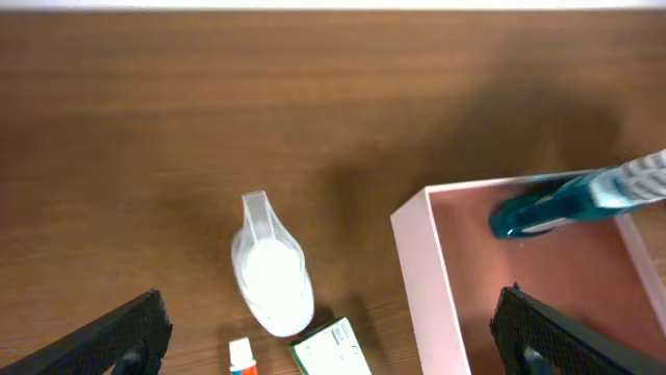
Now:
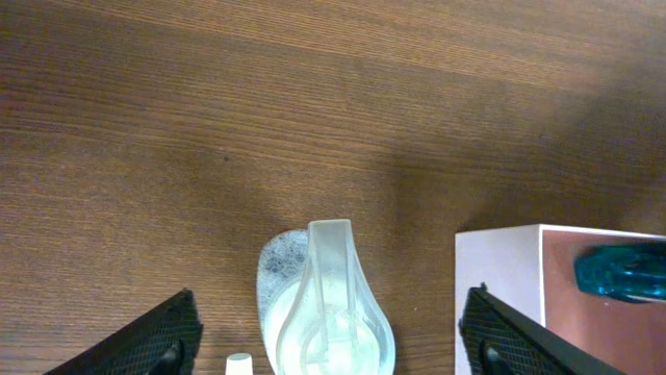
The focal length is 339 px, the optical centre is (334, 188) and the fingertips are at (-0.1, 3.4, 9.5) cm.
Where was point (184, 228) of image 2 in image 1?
[180, 255]
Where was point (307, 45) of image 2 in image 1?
[248, 101]
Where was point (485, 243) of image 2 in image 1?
[405, 214]
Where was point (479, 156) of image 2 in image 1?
[396, 155]
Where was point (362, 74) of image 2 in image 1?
[294, 114]
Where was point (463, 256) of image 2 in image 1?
[397, 231]
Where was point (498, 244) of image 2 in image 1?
[412, 212]
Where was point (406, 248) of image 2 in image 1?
[354, 236]
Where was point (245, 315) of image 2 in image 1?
[237, 309]
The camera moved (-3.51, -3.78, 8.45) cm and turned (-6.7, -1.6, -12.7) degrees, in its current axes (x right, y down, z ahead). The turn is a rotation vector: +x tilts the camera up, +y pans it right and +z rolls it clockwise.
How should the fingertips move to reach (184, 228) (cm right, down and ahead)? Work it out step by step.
Match in image 1: (180, 255)
Lens distortion: small
Without the rotation = (180, 255) rotated by (6.7, 1.6, 12.7) degrees = (186, 181)
Parallax in y = 181 - 228 = -47 px
Pixels from centre = 181 - 188 = -7 px
Depth = (focal length * move down - pixels from centre * move ahead) / parallax = (339 * (-3.78) - (-7) * 8.45) / (-47) = (-1281.42 - (-59.15)) / (-47) = -1222.27 / (-47) = 26.0 cm
Right of the camera = (x - centre x) * depth / focal length = (184 - 334) * 26.0 / 339 = -11.5 cm
Down from the camera = (y - centre y) * depth / focal length = (228 - 188) * 26.0 / 339 = 3.1 cm
From the fingertips = (right, down, depth) - fingertips = (-11.5, 3.1, 26.0) - (-0.1, 3.4, 9.5) = (-11.4, -0.3, 16.5) cm
Between the fingers? no
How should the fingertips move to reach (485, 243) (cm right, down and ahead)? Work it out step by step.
Match in image 1: (405, 214)
Lens distortion: small
Without the rotation = (405, 214) rotated by (6.7, 1.6, 12.7) degrees = (411, 191)
Parallax in x = 411 - 485 = -74 px
Pixels from centre = 411 - 334 = 77 px
Depth = (focal length * move right - pixels from centre * move ahead) / parallax = (339 * (-3.51) - 77 * 8.45) / (-74) = (-1189.89 - 650.65) / (-74) = -1840.54 / (-74) = 24.9 cm
Right of the camera = (x - centre x) * depth / focal length = (485 - 334) * 24.9 / 339 = 11.1 cm
Down from the camera = (y - centre y) * depth / focal length = (243 - 188) * 24.9 / 339 = 4.0 cm
From the fingertips = (right, down, depth) - fingertips = (11.1, 4.0, 24.9) - (-0.1, 3.4, 9.5) = (11.2, 0.6, 15.4) cm
Between the fingers? no
